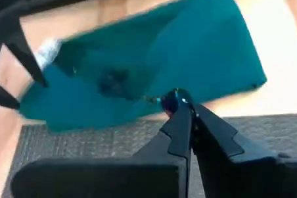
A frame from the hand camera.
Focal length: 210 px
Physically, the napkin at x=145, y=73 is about 28.2cm in length.
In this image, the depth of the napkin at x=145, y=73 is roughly 24.1cm.
